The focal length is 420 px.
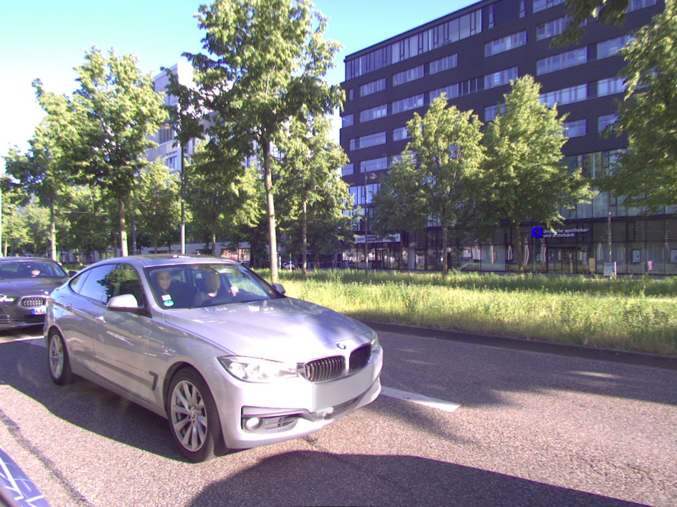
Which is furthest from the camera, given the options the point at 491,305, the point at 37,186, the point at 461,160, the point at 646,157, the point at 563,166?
the point at 563,166

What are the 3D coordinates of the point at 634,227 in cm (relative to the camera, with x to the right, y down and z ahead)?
(2555, -221, 3668)

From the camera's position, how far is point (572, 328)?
6594 mm

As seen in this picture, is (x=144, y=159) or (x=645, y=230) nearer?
(x=144, y=159)

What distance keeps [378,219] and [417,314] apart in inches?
1131

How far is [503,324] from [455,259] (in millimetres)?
44502

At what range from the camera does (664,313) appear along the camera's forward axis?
289 inches

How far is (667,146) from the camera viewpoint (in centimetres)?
1524

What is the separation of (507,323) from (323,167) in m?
20.6

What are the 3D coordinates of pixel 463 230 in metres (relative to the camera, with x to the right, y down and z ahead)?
(9.42, -1.69, 31.84)

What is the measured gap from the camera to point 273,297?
426cm

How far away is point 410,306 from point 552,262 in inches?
1496

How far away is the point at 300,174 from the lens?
26249 millimetres

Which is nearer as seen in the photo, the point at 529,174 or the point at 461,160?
the point at 461,160

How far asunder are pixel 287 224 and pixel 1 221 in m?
25.8

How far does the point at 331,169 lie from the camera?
88.5ft

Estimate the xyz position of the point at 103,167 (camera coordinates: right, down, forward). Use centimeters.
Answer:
(-973, -347, 1739)

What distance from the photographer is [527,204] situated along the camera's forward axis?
91.8ft

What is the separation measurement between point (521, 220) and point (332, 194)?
12.9 m

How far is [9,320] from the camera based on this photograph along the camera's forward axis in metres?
7.77

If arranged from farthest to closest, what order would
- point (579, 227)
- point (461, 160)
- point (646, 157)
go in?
point (579, 227)
point (461, 160)
point (646, 157)

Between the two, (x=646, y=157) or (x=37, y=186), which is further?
(x=37, y=186)

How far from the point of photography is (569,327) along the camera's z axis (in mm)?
6665
